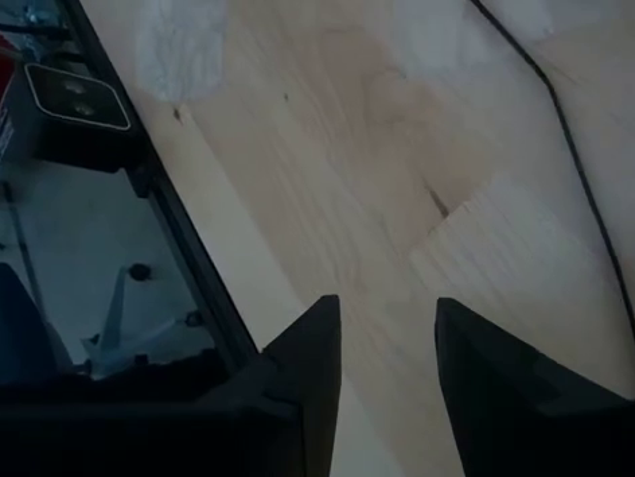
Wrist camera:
What is the true 3D distance from point <427, 218> to point <553, 159>?
=> Approx. 4 centimeters.
From the camera, how far is point <491, 37>?
=> Approx. 13 centimeters.
How far back from the lens is point <343, 446>?
=> Approx. 16 centimeters.
